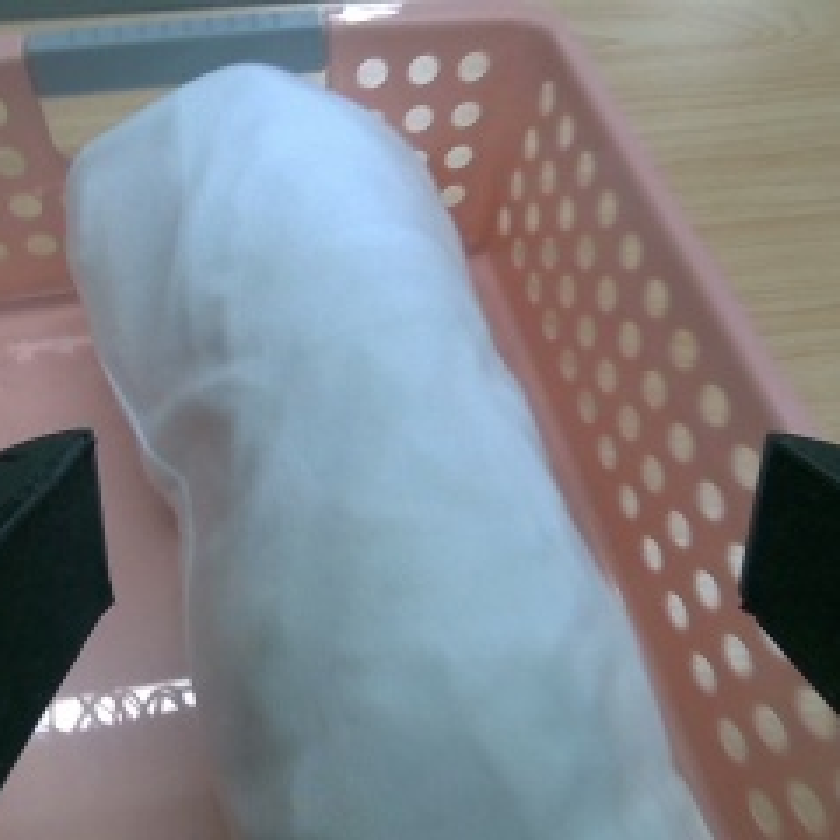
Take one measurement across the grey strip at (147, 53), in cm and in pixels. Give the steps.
Physical size ≈ 7.8 cm
Edges: (30, 65), (326, 36)
Size in the image = √((326 − 30)² + (65 − 36)²) = 297 px
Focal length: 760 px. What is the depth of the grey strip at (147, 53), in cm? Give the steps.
Depth = focal length × physical size / size in the image = 760 × 7.8 / 297 = 20.0 cm
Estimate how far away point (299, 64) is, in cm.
21.0
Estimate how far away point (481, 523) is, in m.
0.13
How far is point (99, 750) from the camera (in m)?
0.19
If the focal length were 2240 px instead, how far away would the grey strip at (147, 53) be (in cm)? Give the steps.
Depth = focal length × physical size / size in the image = 2240 × 7.8 / 297 = 58.8 cm
